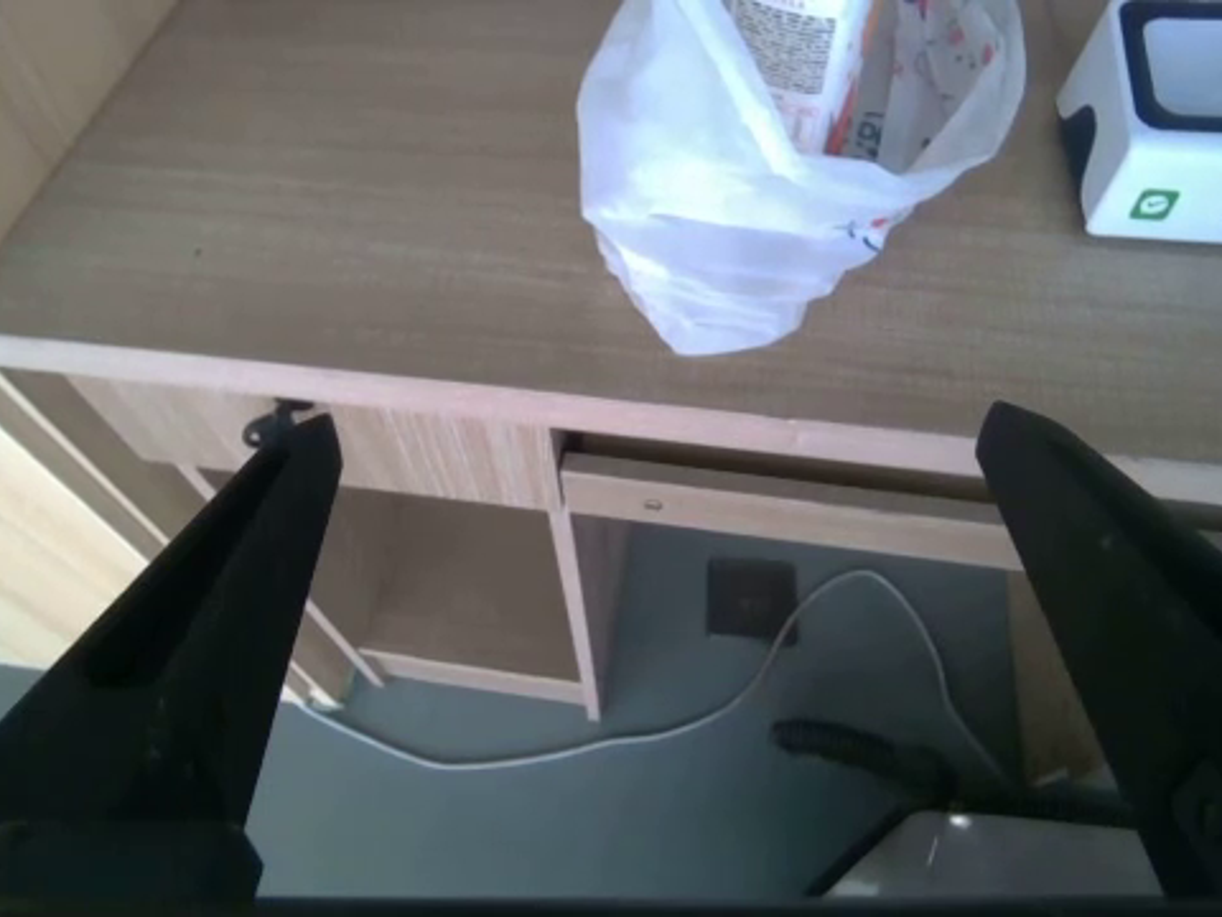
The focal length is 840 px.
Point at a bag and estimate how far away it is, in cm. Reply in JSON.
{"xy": [785, 154], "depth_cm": 30.1}
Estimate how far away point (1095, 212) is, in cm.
42.0
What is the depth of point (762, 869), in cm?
93.7
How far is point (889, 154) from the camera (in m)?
0.469
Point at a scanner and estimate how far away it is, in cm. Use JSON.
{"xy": [1190, 115], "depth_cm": 39.4}
